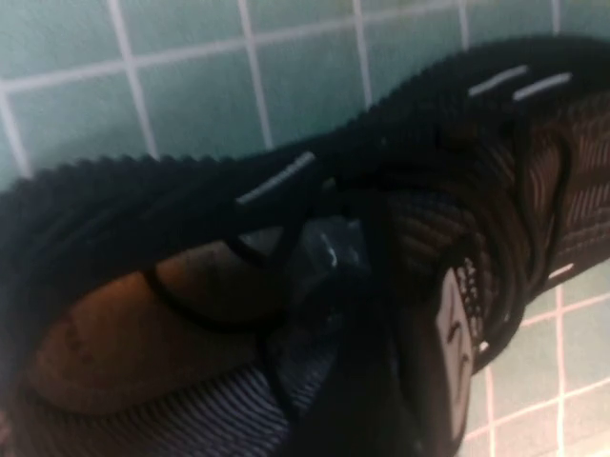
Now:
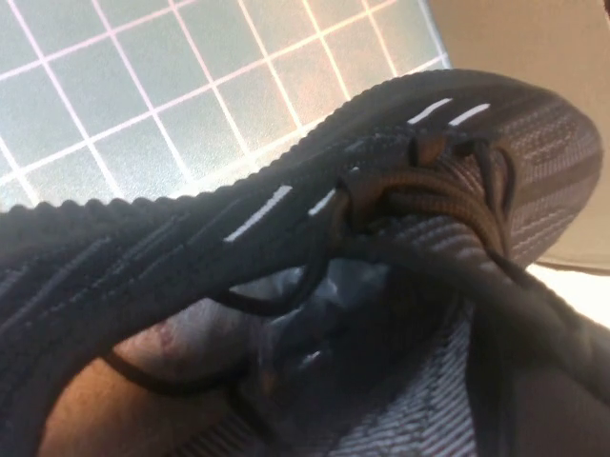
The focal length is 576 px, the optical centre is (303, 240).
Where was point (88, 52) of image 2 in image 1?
out of view
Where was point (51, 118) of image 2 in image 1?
out of view
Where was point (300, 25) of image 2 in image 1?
out of view
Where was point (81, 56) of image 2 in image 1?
out of view
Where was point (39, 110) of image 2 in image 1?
out of view
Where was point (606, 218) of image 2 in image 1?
out of view
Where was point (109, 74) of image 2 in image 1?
out of view
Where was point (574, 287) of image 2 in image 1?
out of view
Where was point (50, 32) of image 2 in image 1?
out of view
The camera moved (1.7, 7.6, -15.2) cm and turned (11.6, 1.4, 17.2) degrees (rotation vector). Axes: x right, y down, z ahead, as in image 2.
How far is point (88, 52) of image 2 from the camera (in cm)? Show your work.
Same point in image 1: out of view, so can't triangulate
Depth: about 32.8 cm
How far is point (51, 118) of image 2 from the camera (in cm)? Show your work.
Same point in image 1: out of view, so can't triangulate
Depth: about 32.2 cm
